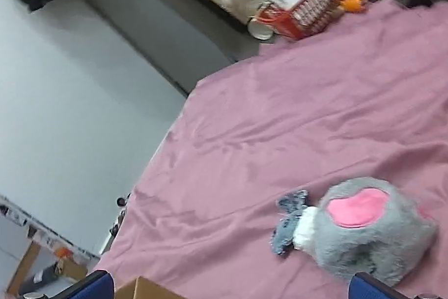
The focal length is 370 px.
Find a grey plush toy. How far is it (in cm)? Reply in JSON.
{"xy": [367, 230], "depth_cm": 23.5}
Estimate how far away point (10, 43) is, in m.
1.229
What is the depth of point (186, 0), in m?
0.776
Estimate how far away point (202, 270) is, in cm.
44.4
